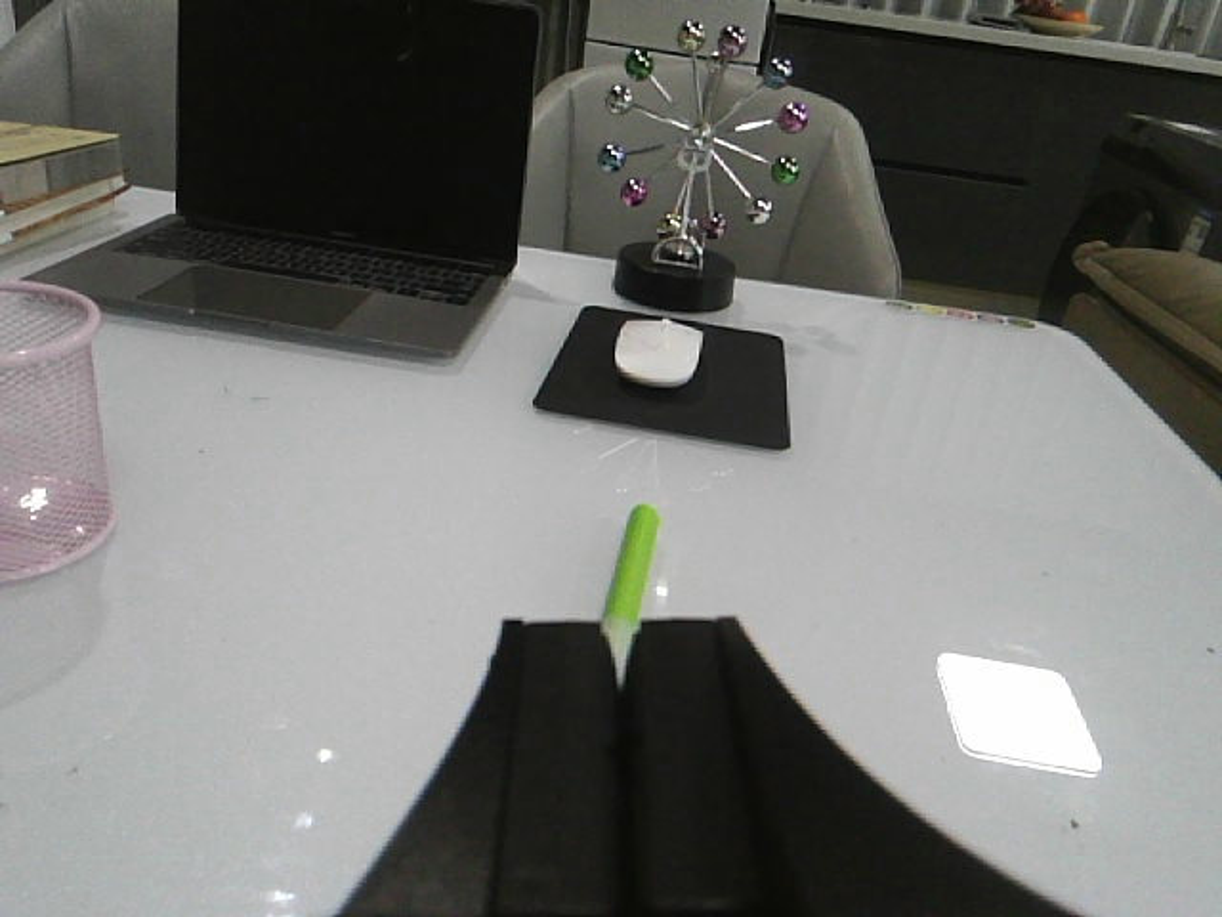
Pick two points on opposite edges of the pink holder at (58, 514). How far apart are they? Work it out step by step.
Physical size ≈ 12.1 cm
Edge pixels: (57, 289), (57, 568)
Size in pixels = 568 - 289 = 279 px
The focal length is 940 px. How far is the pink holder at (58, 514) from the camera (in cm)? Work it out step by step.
Depth = focal length × physical size / size in pixels = 940 × 12.1 / 279 = 40.8 cm
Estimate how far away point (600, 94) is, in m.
1.02
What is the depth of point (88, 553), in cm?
40.9
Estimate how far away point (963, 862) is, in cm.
7.1
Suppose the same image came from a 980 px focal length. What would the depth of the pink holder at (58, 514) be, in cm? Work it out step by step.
Depth = focal length × physical size / size in pixels = 980 × 12.1 / 279 = 42.5 cm
